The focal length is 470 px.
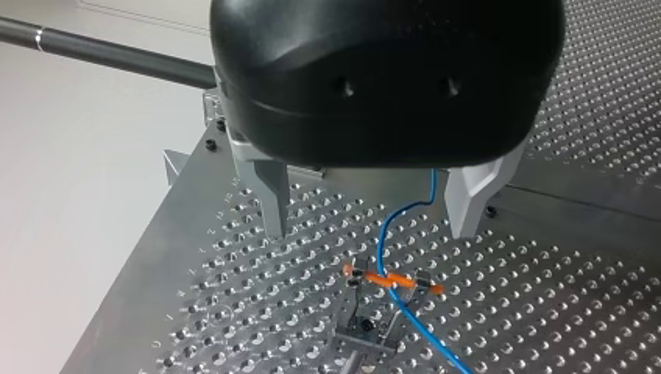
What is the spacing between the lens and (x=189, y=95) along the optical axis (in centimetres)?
162.6

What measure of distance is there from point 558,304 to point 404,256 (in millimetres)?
130

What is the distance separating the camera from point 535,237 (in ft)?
1.425

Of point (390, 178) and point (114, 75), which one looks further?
point (114, 75)

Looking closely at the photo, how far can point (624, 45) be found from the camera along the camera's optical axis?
718 millimetres

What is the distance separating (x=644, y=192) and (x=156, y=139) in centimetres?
132.2

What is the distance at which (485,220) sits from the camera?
0.439 meters

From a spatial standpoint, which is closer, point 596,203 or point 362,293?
point 362,293

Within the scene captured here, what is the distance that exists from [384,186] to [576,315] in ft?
0.637

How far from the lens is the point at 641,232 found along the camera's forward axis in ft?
1.498

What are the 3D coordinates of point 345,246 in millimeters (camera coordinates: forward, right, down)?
(396, 8, 38)

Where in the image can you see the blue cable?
(382,237)

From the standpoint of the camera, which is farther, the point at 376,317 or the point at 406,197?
the point at 406,197

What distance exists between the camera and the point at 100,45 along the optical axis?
1.905 feet

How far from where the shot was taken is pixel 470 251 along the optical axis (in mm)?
412

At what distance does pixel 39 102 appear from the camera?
1.512 meters

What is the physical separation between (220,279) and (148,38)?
5.309ft

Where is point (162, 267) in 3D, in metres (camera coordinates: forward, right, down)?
(0.360, -0.131, 0.050)
